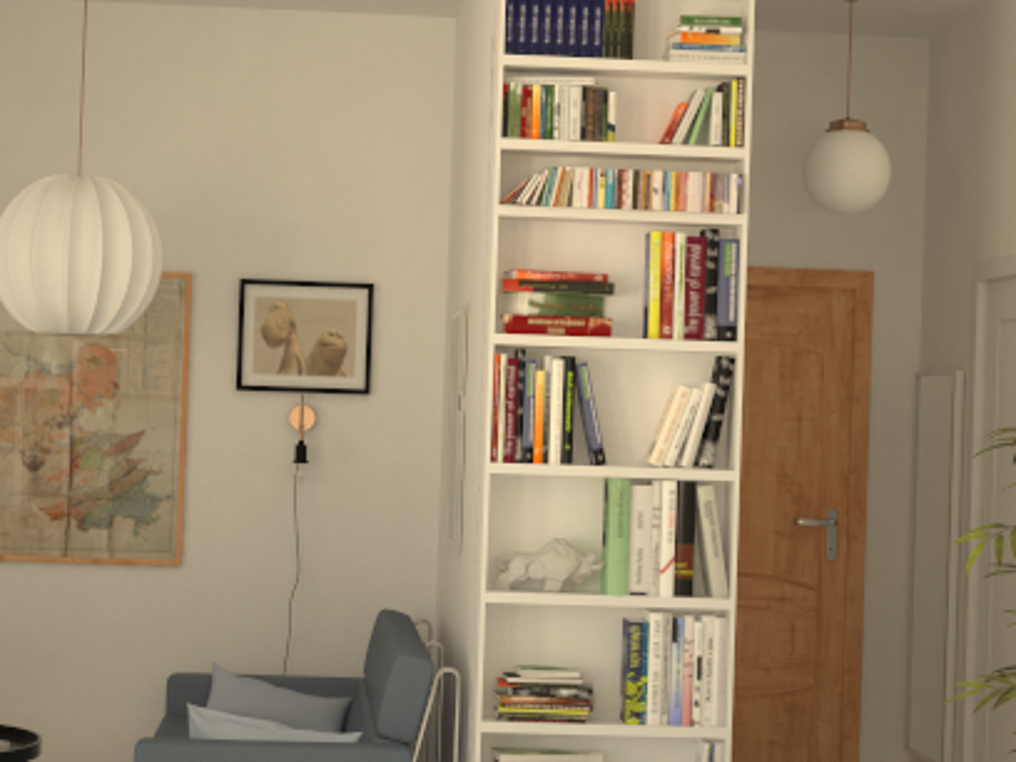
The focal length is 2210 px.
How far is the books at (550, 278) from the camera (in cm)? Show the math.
Endpoints: (502, 278), (610, 282)
Physical size ≈ 30.3 cm
Apparent size = √((610 − 502)² + (282 − 278)²) = 108 px
Distance from the camera = focal length × physical size ÷ apparent size = 2210 × 30.3 ÷ 108 = 620.0 cm
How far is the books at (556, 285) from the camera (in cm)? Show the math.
Endpoints: (500, 283), (613, 285)
Physical size ≈ 31.9 cm
Apparent size = √((613 − 500)² + (285 − 283)²) = 113 px
Distance from the camera = focal length × physical size ÷ apparent size = 2210 × 31.9 ÷ 113 = 623.9 cm
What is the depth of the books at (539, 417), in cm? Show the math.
Endpoints: (540, 364), (540, 463)
Physical size ≈ 27.7 cm
Apparent size = 463 − 364 = 99 px
Distance from the camera = focal length × physical size ÷ apparent size = 2210 × 27.7 ÷ 99 = 618.4 cm
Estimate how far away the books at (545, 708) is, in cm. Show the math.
Endpoints: (498, 708), (592, 711)
Physical size ≈ 26.5 cm
Apparent size = √((592 − 498)² + (711 − 708)²) = 94 px
Distance from the camera = focal length × physical size ÷ apparent size = 2210 × 26.5 ÷ 94 = 623.0 cm
